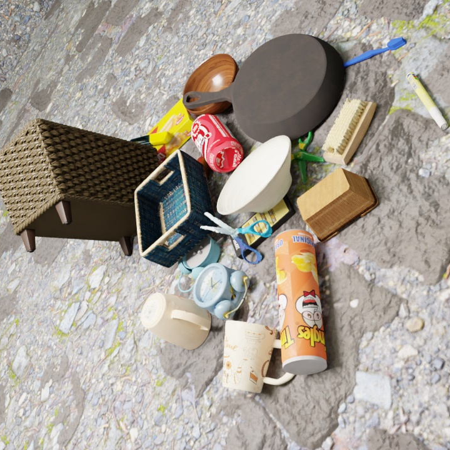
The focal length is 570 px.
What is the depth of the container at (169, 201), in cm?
110.3
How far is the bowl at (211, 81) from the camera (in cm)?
125.0
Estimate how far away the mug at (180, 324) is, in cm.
99.2
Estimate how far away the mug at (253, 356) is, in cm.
86.4
